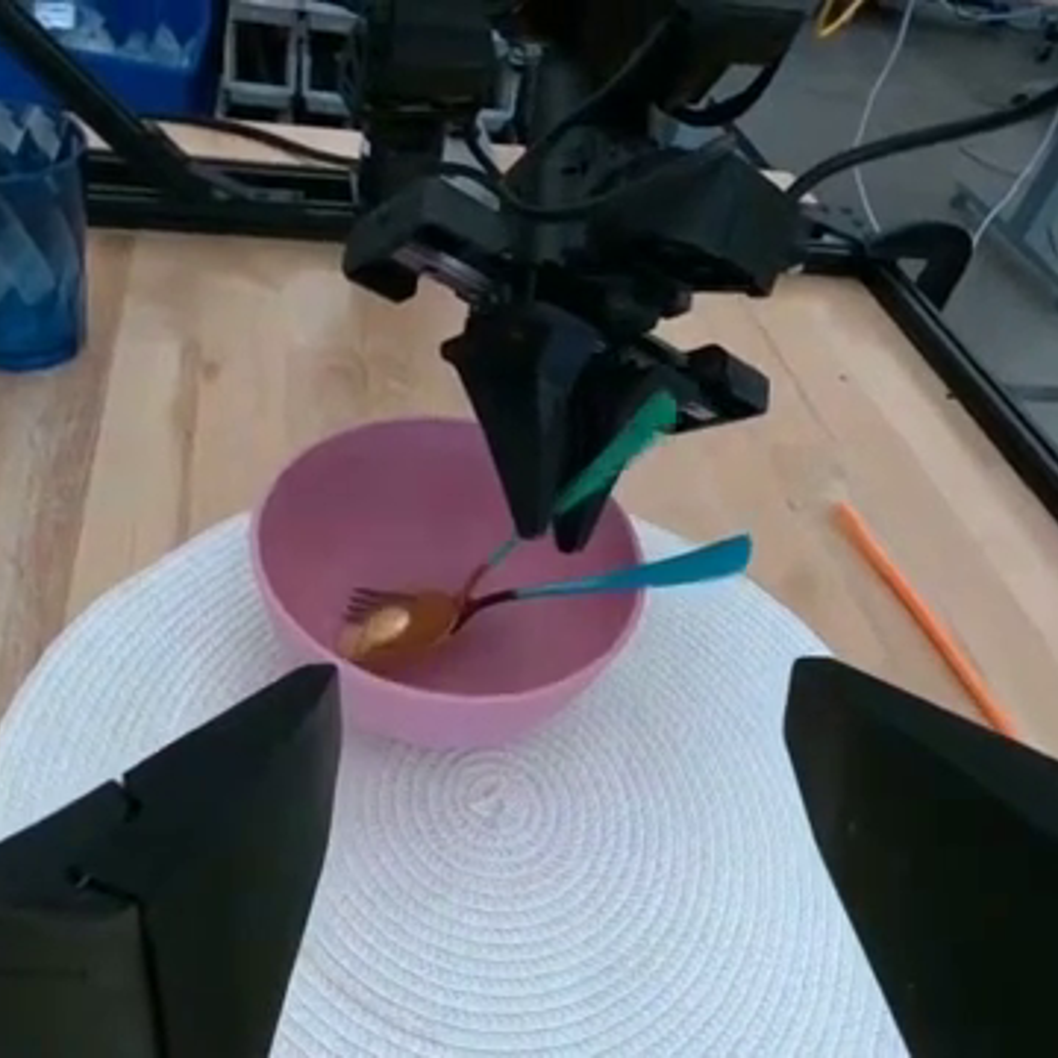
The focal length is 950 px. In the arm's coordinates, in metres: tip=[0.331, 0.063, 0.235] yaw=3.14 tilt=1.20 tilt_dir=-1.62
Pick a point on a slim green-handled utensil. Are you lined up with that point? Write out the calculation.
Slim green-handled utensil: at (609, 468)
Going straight down, the gripper lands: below the image
Gap right in the image: about 0.052 m
Gap up in the image: about 0.200 m
Image right, in the arm's axes = (cos(yaw), sin(yaw)) = (cos(3.14), sin(3.14)) = (-1.000, 0.002)
Image up, in the arm's axes = (-sin(yaw), cos(yaw)) = (-0.002, -1.000)
Move = gap right * image right + gap up * image up = 0.052 * (-1.000, 0.002) + 0.200 * (-0.002, -1.000) = (-0.052, -0.200) m
Goal = tip + move = (0.331, 0.063) + (-0.052, -0.200) = (0.279, -0.137) m
Length of the move = sqrt((-0.052)^2 + (-0.200)^2) = 0.207 m
Lined up (within 0.02 m)? 0.207 >= 0.02, so no
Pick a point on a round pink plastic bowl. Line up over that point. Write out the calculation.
Round pink plastic bowl: at (459, 712)
Going straight down, the gripper lands: below the image
Gap right in the image: about 0.005 m
Gap up in the image: about 0.128 m
Image right, in the arm's axes = (cos(yaw), sin(yaw)) = (cos(3.14), sin(3.14)) = (-1.000, 0.002)
Image up, in the arm's axes = (-sin(yaw), cos(yaw)) = (-0.002, -1.000)
Move = gap right * image right + gap up * image up = 0.005 * (-1.000, 0.002) + 0.128 * (-0.002, -1.000) = (-0.005, -0.128) m
Goal = tip + move = (0.331, 0.063) + (-0.005, -0.128) = (0.326, -0.065) m
Length of the move = sqrt((-0.005)^2 + (-0.128)^2) = 0.128 m
Lined up before moving (within 0.02 m)? 0.128 >= 0.02, so no
